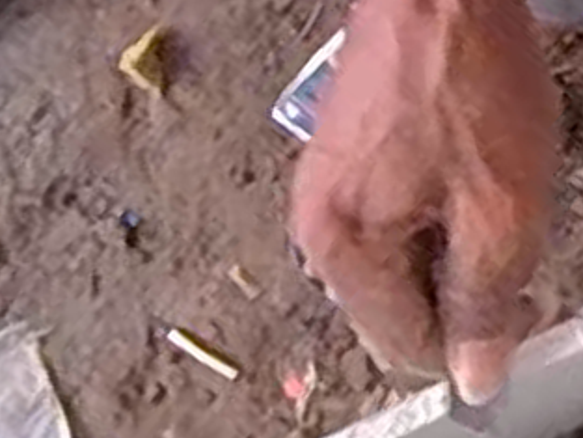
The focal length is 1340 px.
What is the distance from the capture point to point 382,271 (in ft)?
1.216

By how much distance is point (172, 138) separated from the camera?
1.289m

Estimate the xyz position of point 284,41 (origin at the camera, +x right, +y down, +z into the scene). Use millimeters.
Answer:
(-7, -168, 1287)

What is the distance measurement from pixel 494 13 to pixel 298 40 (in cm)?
95.6

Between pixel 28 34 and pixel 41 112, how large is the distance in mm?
77

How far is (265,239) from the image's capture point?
125.1cm

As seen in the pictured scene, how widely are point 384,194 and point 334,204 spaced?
1.5 cm

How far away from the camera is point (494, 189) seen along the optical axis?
342 mm

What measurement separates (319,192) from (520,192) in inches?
2.24

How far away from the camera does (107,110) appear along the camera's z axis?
1307 mm

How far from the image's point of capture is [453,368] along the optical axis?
0.389 m

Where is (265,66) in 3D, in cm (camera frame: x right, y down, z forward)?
(-2.4, -14.5, 128.6)

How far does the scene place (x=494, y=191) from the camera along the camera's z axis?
1.122 ft

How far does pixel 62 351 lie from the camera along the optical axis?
125.9 cm

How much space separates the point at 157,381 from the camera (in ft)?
4.075

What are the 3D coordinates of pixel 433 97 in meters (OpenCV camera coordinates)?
(0.036, -0.031, 0.344)

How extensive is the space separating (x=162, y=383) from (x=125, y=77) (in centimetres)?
28.7

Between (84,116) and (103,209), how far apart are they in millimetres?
93
